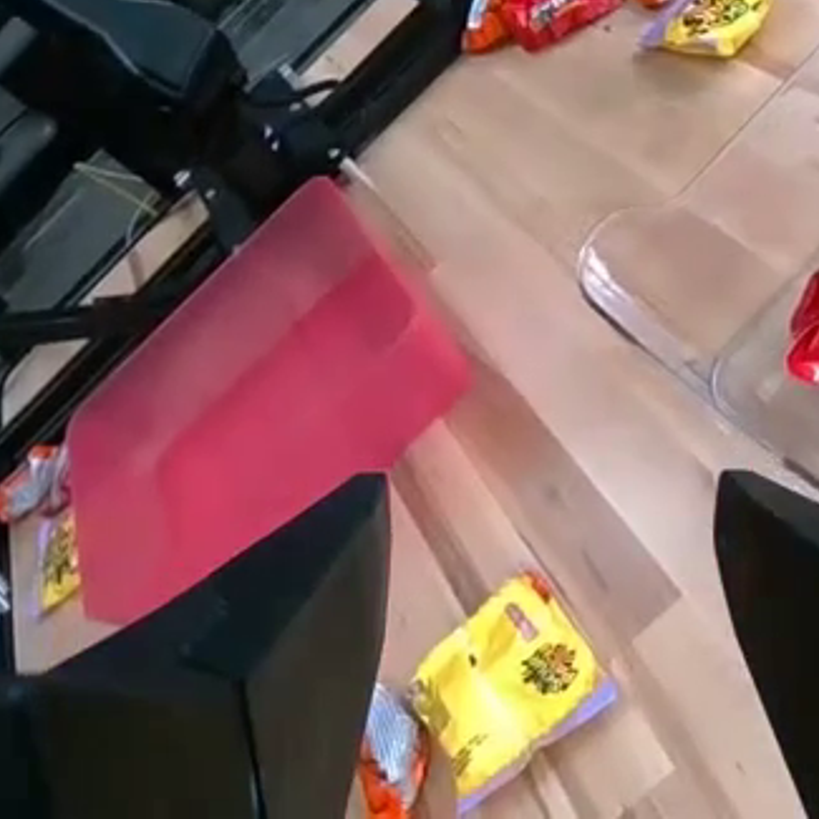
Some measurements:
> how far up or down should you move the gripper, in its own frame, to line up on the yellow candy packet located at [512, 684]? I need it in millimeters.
The gripper's vertical error to the yellow candy packet located at [512, 684], expressed in its own frame, is 194 millimeters down.
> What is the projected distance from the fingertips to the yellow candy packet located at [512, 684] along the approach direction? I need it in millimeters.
The yellow candy packet located at [512, 684] lies ahead of the gripper tips, along the gripper axis, by 183 millimeters.
